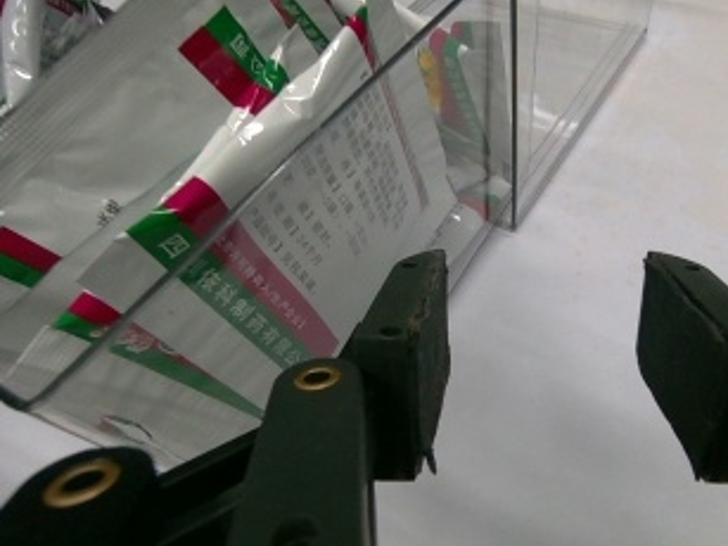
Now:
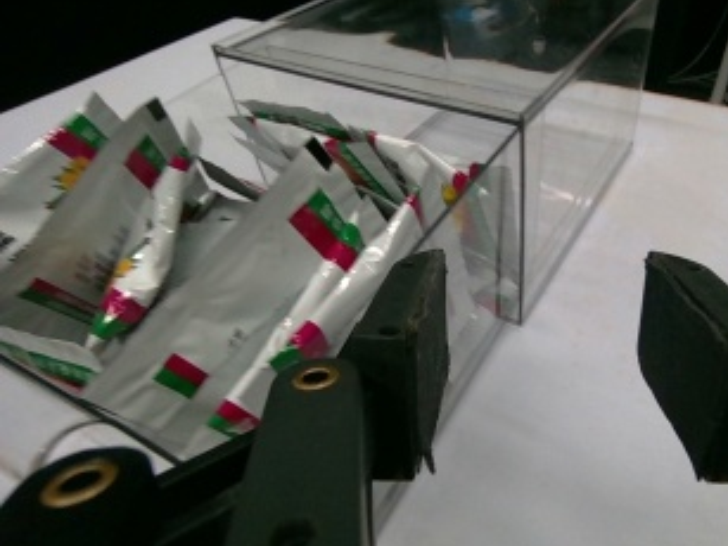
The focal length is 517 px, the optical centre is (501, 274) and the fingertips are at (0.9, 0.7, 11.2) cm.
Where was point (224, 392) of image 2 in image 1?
[79, 281]
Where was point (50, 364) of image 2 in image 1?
out of view
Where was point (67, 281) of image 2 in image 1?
out of view
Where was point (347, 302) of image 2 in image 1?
[260, 155]
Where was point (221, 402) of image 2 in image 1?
[77, 295]
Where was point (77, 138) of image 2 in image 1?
out of view
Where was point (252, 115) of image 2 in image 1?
out of view
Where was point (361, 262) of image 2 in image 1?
[278, 101]
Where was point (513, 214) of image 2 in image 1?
[503, 90]
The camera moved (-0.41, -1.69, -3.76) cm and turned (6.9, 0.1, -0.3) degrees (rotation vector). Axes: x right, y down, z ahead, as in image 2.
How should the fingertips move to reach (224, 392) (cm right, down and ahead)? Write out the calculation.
Same point in image 1: (79, 281)
Lens distortion: small
With the camera's turn undone = (79, 281) rotated by (-6.9, -0.1, 0.3) degrees = (74, 341)
Shift in x = 74 - 224 = -150 px
Pixels from centre = 74 - 501 = -427 px
Depth = (focal length · move right - pixels from centre · move ahead) / shift = (517 · (-0.41) - (-427) · (-3.76)) / (-150) = (-211.97 - 1605.52) / (-150) = -1817.49 / (-150) = 12.1 cm
Right of the camera = (x - centre x) · depth / focal length = (224 - 501) · 12.1 / 517 = -6.5 cm
Down from the camera = (y - centre y) · depth / focal length = (392 - 274) · 12.1 / 517 = 2.8 cm
Offset = (right, down, depth) - fingertips = (-6.5, 2.8, 12.1) - (0.9, 0.7, 11.2) = (-7.4, 2.1, 0.9) cm
Between the fingers? no
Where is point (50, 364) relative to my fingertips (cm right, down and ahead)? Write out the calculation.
Same point in image 1: out of view, so can't triangulate
Estimated depth ≈ 13.7 cm
Right of the camera = (x - centre x) · depth / focal length = (50 - 501) · 13.7 / 517 = -12.0 cm
Down from the camera = (y - centre y) · depth / focal length = (364 - 274) · 13.7 / 517 = 2.4 cm
Offset = (right, down, depth) - fingertips = (-12.0, 2.4, 13.7) - (0.9, 0.7, 11.2) = (-12.9, 1.7, 2.5) cm
Between the fingers? no
